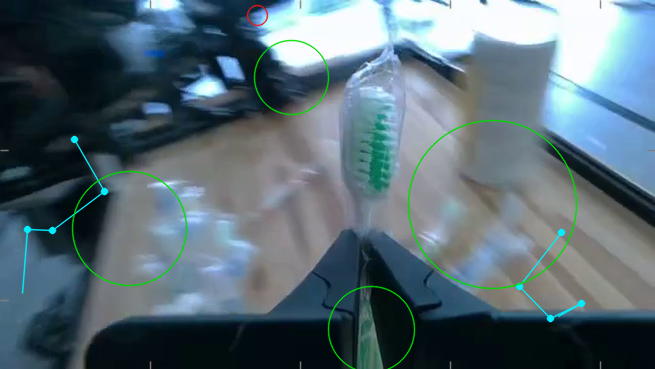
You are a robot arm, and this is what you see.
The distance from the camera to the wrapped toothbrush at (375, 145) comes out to 98 mm.
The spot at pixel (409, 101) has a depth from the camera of 650 mm.
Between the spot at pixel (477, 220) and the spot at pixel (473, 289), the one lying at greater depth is the spot at pixel (477, 220).
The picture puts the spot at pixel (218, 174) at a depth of 603 mm.
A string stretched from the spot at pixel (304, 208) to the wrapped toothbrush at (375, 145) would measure 416 mm.
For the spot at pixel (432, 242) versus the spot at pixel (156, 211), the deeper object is the spot at pixel (156, 211).
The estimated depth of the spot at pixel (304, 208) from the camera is 507 mm.
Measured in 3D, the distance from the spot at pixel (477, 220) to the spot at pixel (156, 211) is 513 mm.
